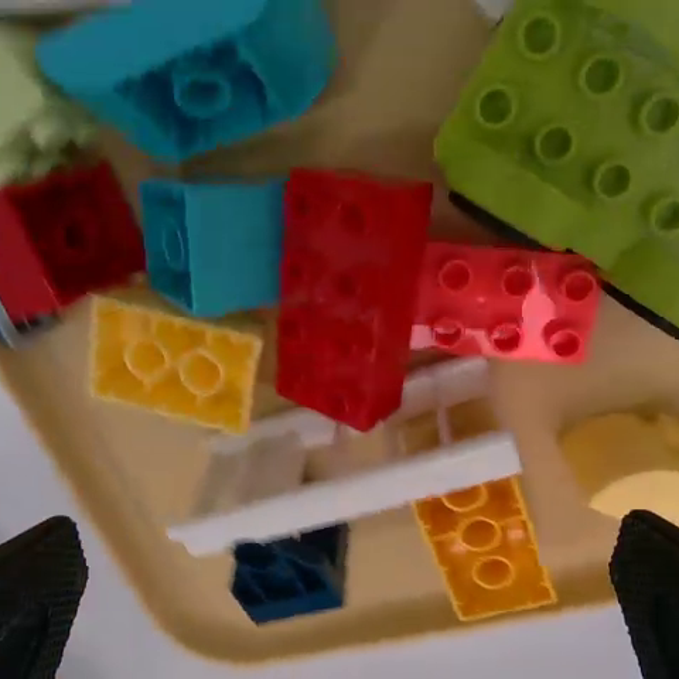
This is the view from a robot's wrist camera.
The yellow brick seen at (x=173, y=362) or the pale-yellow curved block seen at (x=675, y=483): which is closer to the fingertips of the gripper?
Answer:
the yellow brick
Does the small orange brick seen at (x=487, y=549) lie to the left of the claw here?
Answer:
no
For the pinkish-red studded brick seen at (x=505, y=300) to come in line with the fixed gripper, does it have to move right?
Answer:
no
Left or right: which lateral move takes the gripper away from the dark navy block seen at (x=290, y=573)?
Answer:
right
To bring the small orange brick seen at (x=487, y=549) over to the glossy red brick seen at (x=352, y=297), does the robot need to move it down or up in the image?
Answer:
up
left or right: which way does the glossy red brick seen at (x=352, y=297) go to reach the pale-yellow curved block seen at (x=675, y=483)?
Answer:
right
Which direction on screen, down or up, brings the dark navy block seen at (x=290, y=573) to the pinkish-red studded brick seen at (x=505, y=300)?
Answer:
up
